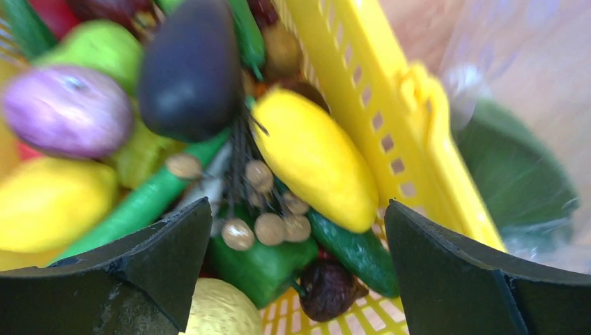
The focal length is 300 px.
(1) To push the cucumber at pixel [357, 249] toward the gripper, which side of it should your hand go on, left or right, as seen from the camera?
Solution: right
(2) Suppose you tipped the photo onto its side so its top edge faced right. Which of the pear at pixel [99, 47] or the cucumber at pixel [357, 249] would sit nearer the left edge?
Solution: the cucumber
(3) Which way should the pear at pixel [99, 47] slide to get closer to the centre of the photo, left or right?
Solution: right
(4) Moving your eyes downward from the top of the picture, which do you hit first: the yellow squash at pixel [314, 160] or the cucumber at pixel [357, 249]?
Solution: the yellow squash
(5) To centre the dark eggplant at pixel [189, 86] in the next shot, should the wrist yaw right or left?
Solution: left
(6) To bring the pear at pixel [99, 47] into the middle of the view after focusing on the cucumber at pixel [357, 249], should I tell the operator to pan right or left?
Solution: left
